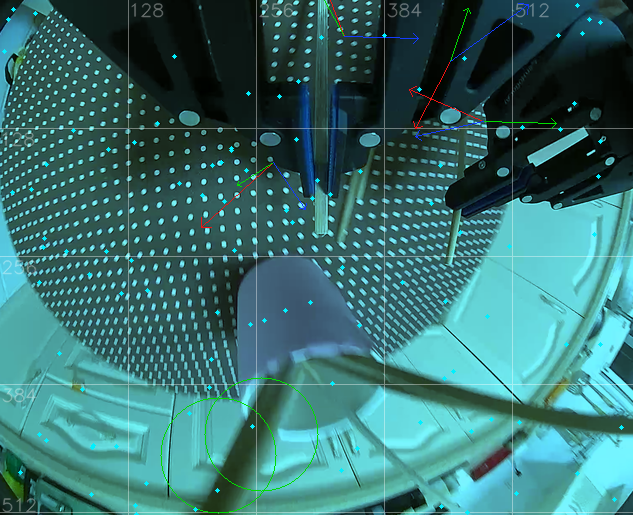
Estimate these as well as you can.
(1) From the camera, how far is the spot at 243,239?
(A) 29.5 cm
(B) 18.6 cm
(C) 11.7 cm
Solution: B
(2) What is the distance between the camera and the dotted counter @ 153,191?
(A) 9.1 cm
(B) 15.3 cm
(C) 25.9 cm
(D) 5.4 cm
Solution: B
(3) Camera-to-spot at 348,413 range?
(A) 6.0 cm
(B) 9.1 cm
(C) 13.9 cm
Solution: C
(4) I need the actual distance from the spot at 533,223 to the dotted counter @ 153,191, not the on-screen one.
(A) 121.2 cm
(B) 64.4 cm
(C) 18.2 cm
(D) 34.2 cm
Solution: A
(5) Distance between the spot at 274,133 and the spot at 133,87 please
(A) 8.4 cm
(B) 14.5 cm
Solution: B
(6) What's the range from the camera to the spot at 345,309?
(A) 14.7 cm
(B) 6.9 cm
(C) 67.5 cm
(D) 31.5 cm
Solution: A
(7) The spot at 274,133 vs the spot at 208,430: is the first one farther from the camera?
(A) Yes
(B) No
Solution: B
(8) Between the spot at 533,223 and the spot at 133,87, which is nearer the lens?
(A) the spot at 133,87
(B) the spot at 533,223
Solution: A
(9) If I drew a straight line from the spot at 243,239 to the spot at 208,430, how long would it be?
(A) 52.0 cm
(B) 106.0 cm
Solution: A
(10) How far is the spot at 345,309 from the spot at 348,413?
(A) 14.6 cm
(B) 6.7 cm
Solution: B
